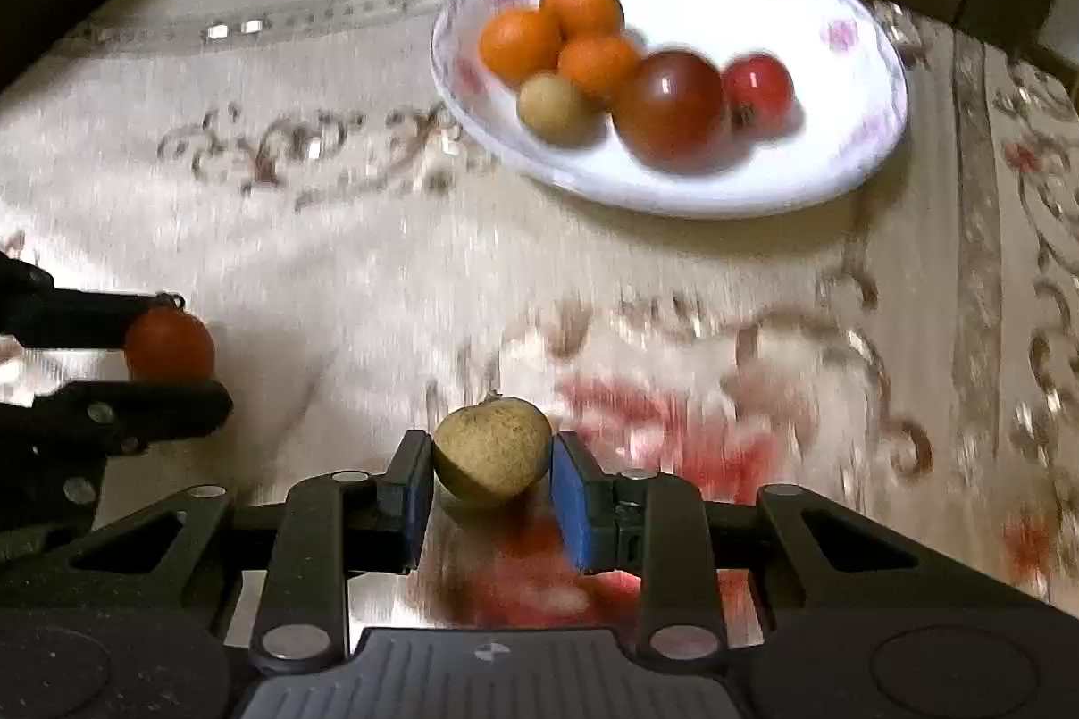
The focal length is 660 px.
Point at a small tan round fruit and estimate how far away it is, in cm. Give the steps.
Location: (492, 454)
Edges: (476, 404), (513, 502)
Span in the image = √((513 − 476)² + (502 − 404)²) = 105 px
Actual span ≈ 2.2 cm
Distance = focal length × actual span / span in the image = 660 × 2.2 / 105 = 13.8 cm
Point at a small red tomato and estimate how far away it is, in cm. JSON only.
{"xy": [760, 92], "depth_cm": 20.9}
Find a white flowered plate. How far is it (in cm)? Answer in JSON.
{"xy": [858, 34], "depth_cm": 22.5}
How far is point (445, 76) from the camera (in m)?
0.221
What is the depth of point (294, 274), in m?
0.217
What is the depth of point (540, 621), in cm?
14.9
